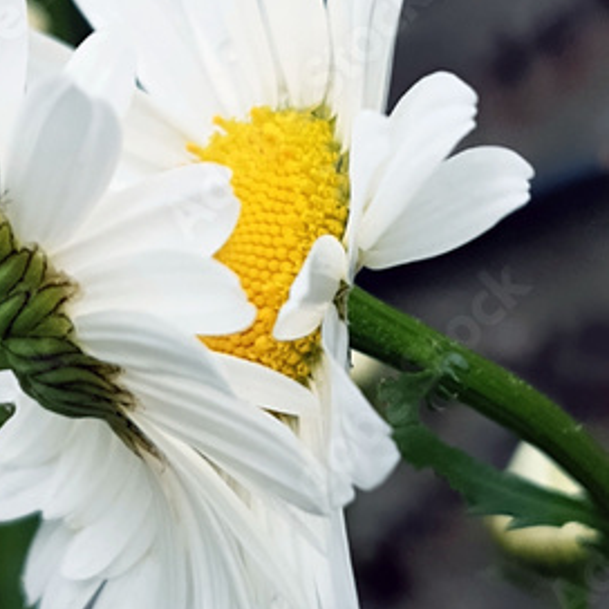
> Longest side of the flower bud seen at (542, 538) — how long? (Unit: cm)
1.2cm.
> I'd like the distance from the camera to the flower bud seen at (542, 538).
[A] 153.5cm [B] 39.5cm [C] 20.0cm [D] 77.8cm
[C] 20.0cm
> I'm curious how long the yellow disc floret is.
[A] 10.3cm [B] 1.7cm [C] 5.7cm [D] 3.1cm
[B] 1.7cm
